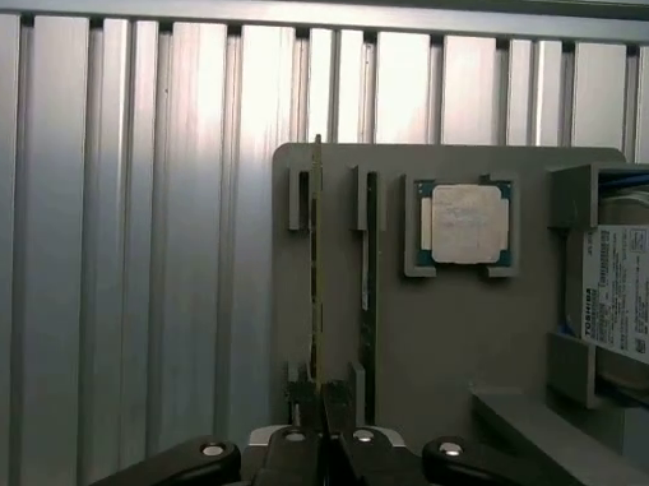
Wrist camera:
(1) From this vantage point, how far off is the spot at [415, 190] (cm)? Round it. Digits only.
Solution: 28
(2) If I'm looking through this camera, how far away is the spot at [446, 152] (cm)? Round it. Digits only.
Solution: 30
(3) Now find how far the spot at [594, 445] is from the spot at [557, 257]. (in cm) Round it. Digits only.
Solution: 11
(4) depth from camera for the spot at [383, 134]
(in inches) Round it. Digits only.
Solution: 12
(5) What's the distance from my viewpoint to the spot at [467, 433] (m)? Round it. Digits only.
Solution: 0.30
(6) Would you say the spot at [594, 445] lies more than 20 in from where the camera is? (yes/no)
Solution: no
